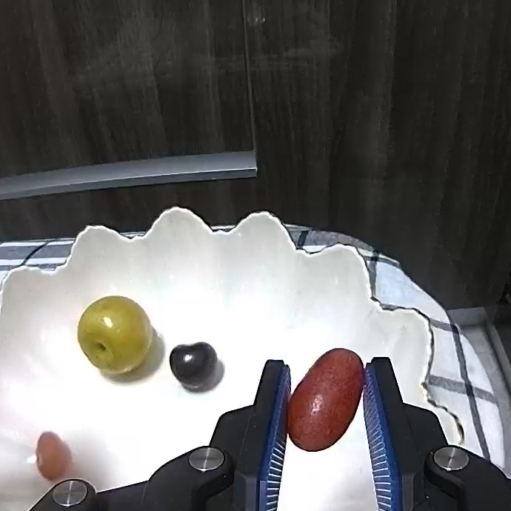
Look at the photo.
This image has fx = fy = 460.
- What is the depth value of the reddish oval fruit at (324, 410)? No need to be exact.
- The camera is 10 cm from the reddish oval fruit at (324, 410).
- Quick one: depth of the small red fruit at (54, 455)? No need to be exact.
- I'd estimate 21 cm.
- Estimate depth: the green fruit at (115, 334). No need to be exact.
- About 24 cm from the camera.
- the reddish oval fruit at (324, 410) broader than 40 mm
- no
